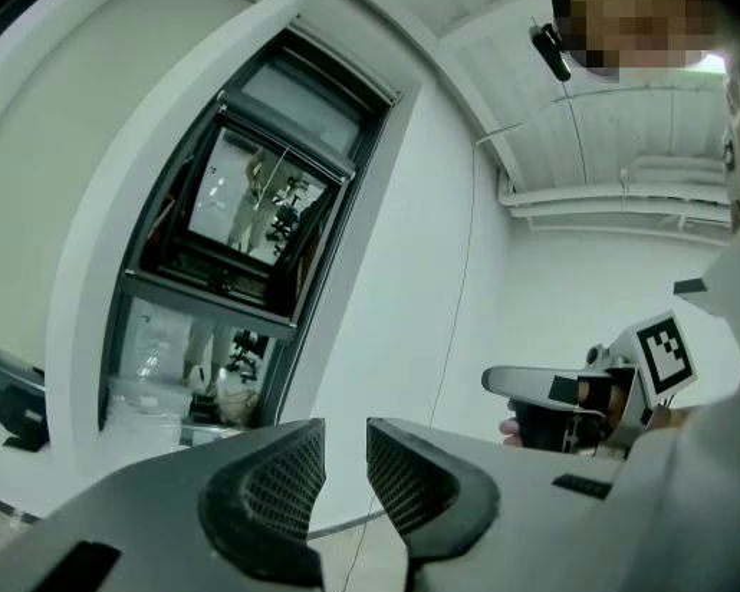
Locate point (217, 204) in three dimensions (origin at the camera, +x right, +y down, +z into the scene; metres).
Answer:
(-0.905, -0.574, 1.095)

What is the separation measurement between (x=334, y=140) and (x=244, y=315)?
120.3cm

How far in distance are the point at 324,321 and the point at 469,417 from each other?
156.4cm

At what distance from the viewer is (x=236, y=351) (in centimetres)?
105.7

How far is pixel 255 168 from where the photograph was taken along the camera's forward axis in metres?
1.119

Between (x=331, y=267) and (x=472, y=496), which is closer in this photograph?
(x=472, y=496)

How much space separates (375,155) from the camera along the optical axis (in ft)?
3.437

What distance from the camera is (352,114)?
1.256 metres

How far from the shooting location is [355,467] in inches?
34.48

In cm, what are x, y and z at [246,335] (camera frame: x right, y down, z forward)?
(-68.8, 21.7, 109.0)

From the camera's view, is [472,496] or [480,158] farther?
[480,158]

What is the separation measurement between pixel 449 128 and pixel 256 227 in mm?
1367

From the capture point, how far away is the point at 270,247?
4.511ft

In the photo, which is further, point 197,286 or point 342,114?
point 342,114

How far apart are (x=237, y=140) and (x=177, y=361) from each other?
4.118ft

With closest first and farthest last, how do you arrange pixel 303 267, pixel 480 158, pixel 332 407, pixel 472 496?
1. pixel 472 496
2. pixel 332 407
3. pixel 303 267
4. pixel 480 158

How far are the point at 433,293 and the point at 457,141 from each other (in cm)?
102.2

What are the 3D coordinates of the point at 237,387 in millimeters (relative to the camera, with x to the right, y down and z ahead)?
(-754, 523, 1054)

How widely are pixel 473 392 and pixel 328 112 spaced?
232.9cm

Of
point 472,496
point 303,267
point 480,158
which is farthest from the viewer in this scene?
point 480,158

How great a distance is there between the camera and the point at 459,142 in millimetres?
1239

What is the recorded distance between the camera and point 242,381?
1.070 meters

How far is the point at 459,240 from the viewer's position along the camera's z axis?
1248 mm
